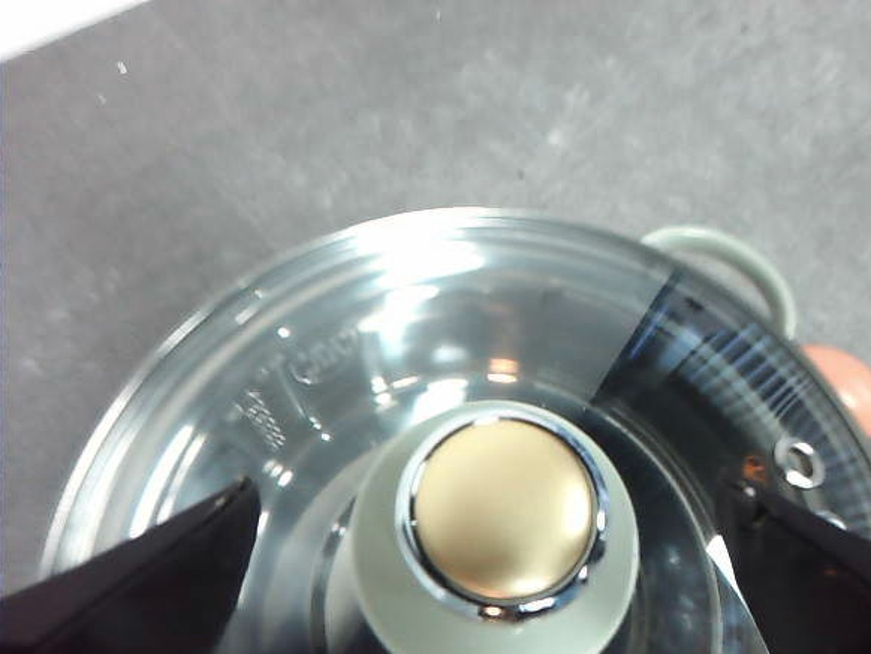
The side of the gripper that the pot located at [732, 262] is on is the right.
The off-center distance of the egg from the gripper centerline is 18.0 centimeters right.
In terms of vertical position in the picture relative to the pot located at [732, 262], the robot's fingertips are further down.
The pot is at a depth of 26.3 centimeters.
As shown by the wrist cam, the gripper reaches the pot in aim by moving up.
